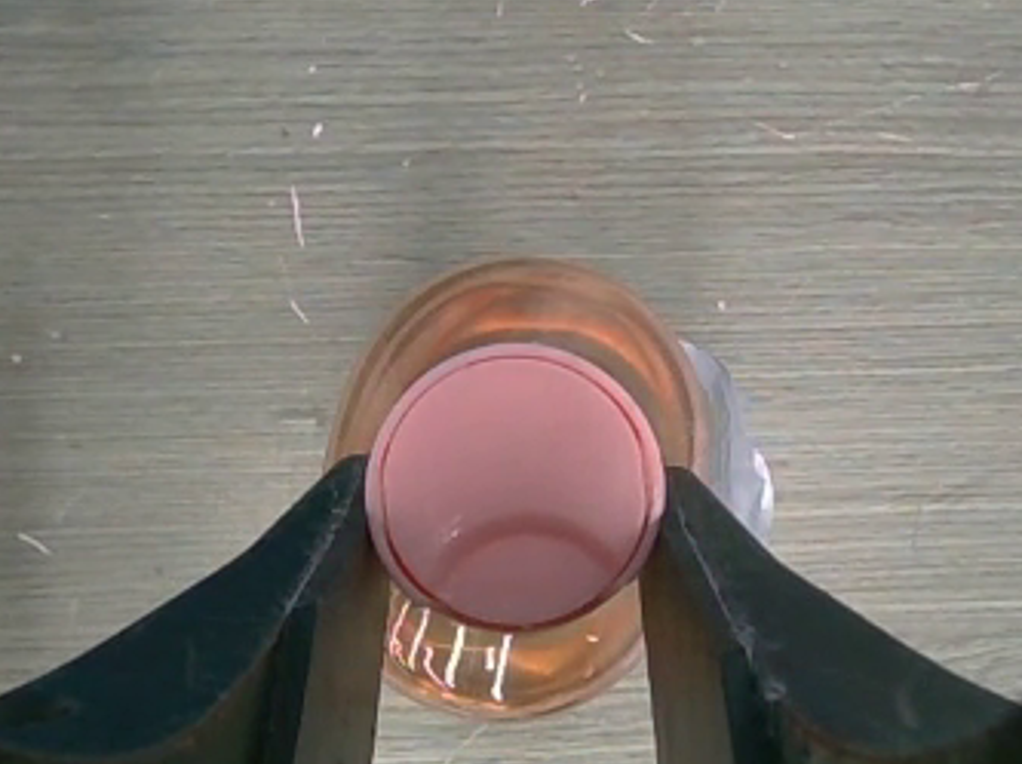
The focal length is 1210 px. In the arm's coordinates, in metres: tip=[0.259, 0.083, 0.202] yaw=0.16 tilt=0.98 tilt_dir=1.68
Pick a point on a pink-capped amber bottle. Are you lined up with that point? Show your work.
Pink-capped amber bottle: at (489, 317)
Where the gripper would land if lowered straight down: (515, 489)
Offset right in the picture ≈ -0.002 m
Offset up in the picture ≈ 0.023 m
Picture right, in the arm's axes = (cos(yaw), sin(yaw)) = (cos(0.16), sin(0.16)) = (0.987, 0.159)
Picture up, in the arm's axes = (-sin(yaw), cos(yaw)) = (-0.159, 0.987)
Move = offset right × picture right + offset up × picture up = -0.002 × (0.987, 0.159) + 0.023 × (-0.159, 0.987) = (-0.006, 0.022) m
Target = tip + move = (0.259, 0.083) + (-0.006, 0.022) = (0.253, 0.105) m
Distance to move = √((-0.006)² + 0.022²) = 0.023 m
Lined up (within 0.02 m)? 0.023 ≥ 0.02, so no
